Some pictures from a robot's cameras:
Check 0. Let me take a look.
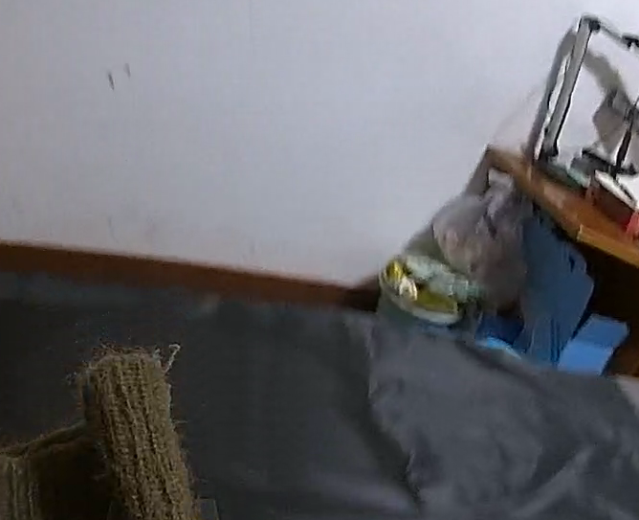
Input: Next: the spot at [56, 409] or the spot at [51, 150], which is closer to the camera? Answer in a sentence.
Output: Of the spot at [56, 409] and the spot at [51, 150], nearest the camera position is the spot at [56, 409].
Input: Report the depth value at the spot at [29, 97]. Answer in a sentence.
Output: Relative to the camera, the spot at [29, 97] sits at a depth of 1.21 m.
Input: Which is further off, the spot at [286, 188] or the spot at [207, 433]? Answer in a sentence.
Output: Between the spot at [286, 188] and the spot at [207, 433], the object deeper in the scene is the spot at [286, 188].
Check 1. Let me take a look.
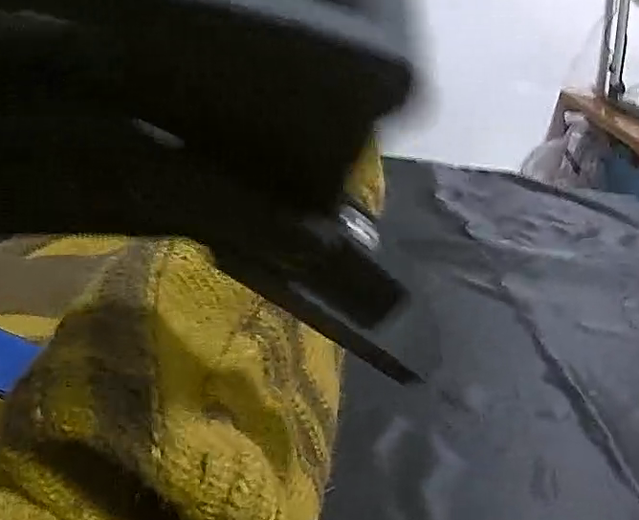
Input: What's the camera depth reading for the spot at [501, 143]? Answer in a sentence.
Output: In camera coordinates, the spot at [501, 143] has a depth of 1.72 m.
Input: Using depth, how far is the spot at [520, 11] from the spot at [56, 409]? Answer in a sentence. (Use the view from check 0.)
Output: Taking depth into account, the spot at [520, 11] and the spot at [56, 409] are 1.57 m apart.
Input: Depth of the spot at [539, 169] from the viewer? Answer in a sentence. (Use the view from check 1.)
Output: Relative to the camera, the spot at [539, 169] sits at a depth of 1.67 m.
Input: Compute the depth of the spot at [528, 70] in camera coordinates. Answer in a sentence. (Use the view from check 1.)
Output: In camera coordinates, the spot at [528, 70] has a depth of 1.61 m.
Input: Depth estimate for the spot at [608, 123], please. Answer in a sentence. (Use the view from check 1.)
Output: The range from the camera to the spot at [608, 123] is 1.37 m.
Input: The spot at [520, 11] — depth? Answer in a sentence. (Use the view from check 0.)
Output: Seen from the camera, the spot at [520, 11] lies at a depth of 1.44 m.
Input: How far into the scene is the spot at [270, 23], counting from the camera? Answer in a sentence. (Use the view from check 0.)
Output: The spot at [270, 23] lies at roughly 1.30 m from the camera.
